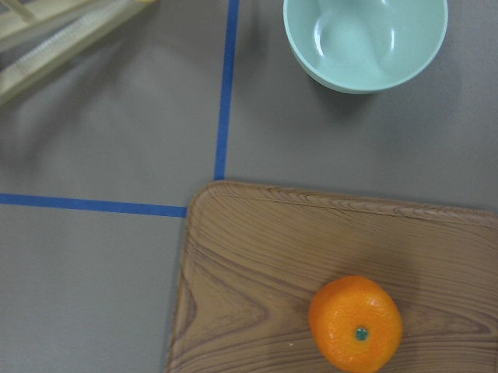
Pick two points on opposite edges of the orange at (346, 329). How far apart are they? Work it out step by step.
Actual size ≈ 6.9 cm
Endpoints: (318, 344), (395, 305)
Size in pixels = sqrt((395 - 318)^2 + (344 - 305)^2) = 86 px
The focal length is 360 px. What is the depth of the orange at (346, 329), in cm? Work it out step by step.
Distance from the camera = focal length * actual size / size in pixels = 360 * 6.9 / 86 = 28.9 cm
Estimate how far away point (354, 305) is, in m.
0.282
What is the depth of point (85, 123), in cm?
35.1
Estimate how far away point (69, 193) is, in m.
0.346
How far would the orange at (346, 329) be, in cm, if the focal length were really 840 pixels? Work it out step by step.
Distance from the camera = focal length * actual size / size in pixels = 840 * 6.9 / 86 = 67.4 cm
